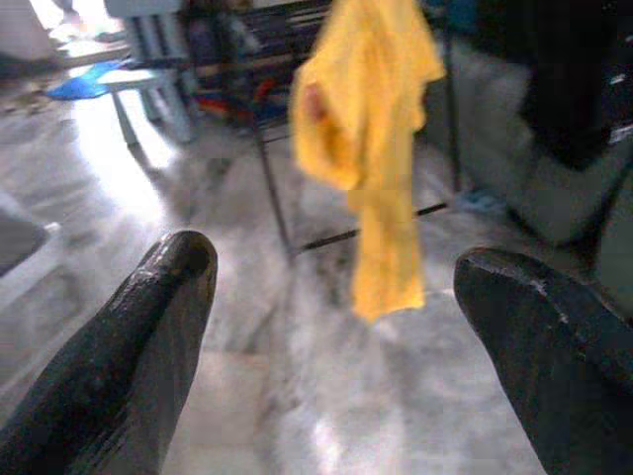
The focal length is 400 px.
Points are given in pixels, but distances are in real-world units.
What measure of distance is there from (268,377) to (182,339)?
839 mm

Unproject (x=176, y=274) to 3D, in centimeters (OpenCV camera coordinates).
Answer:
(-2.7, 0.7, 7.7)

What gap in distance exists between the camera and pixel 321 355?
0.889m

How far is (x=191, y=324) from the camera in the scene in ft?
0.273

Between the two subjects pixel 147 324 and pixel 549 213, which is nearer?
pixel 147 324

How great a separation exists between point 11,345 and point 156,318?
1.168m

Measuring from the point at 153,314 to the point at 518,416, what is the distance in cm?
7.3

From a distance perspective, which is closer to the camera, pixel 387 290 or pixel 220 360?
pixel 387 290

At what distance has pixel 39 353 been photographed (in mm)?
934

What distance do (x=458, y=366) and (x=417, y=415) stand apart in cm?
14.2

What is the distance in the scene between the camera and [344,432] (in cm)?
77.1

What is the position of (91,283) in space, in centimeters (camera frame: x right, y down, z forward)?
(-62.6, 12.8, 109.8)

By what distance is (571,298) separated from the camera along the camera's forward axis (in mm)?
69

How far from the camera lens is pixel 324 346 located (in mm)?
904

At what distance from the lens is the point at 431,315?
3.094 feet

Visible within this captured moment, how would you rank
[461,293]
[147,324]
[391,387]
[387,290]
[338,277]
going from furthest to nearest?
[338,277]
[391,387]
[387,290]
[461,293]
[147,324]

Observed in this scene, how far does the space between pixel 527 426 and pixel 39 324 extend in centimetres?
120.2

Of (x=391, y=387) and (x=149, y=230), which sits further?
(x=149, y=230)

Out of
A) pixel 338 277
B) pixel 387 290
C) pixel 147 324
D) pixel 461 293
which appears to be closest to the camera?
pixel 147 324

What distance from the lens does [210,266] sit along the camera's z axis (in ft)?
0.312

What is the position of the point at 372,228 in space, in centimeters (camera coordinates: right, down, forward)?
(7.4, -1.2, 56.9)

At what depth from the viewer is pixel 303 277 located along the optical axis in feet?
3.451

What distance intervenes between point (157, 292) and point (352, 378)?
2.736 ft
